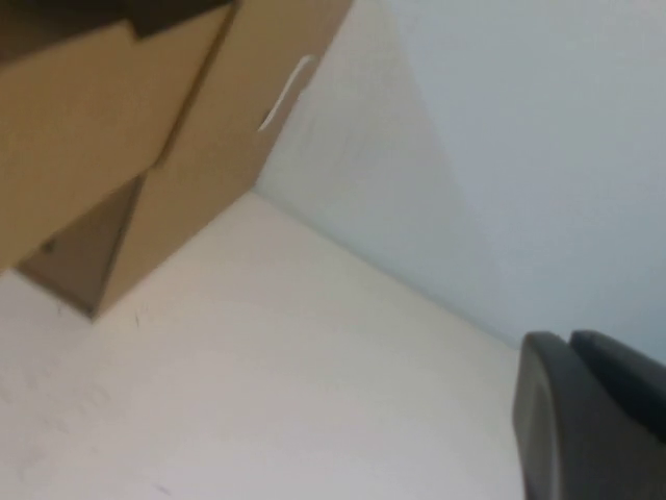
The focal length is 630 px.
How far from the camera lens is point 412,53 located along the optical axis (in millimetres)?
652

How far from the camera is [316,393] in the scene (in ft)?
1.820

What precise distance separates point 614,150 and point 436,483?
369 mm

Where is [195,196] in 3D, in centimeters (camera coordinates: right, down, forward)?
(-11.5, -5.4, 55.7)

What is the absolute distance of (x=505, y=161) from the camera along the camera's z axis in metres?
0.675

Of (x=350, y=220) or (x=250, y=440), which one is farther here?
(x=350, y=220)

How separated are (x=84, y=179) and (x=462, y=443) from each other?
41.5cm

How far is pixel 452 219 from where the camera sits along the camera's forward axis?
0.727m

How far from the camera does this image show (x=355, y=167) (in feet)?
2.400

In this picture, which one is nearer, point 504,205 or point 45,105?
point 45,105

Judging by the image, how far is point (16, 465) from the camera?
38.9cm

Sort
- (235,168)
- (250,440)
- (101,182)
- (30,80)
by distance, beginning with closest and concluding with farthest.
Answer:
(30,80) < (101,182) < (250,440) < (235,168)

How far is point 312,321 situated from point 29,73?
43.6 cm

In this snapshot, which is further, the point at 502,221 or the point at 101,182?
the point at 502,221

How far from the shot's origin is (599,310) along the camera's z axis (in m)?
0.720

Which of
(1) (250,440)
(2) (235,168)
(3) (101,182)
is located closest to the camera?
(3) (101,182)

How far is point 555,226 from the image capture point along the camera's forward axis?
0.690 meters

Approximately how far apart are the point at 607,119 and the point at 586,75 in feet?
0.158

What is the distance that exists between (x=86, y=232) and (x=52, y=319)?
0.249 feet

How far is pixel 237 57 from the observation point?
0.432 m

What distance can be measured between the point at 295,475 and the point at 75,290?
225mm

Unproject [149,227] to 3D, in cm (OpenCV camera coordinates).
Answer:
(-13.8, -2.3, 49.6)

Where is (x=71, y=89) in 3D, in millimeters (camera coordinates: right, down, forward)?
(-106, -71, 266)
